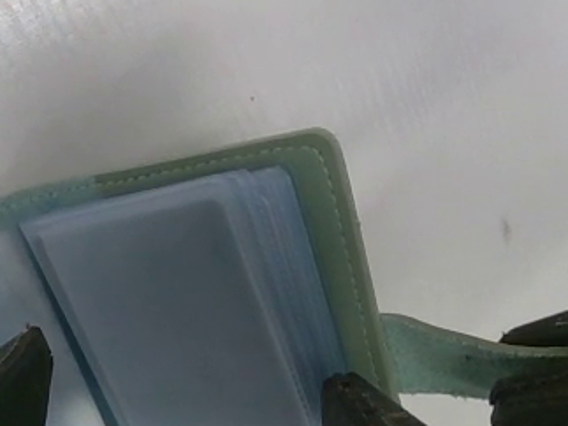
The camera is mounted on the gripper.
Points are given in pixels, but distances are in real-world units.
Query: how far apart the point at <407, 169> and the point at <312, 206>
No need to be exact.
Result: The distance separating the point at <407, 169> and the point at <312, 206> is roughly 117 millimeters.
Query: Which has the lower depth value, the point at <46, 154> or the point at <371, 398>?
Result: Out of the point at <46, 154> and the point at <371, 398>, closest to the camera is the point at <371, 398>.
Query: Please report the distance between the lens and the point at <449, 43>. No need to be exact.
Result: The point at <449, 43> lies at roughly 249 millimeters from the camera.
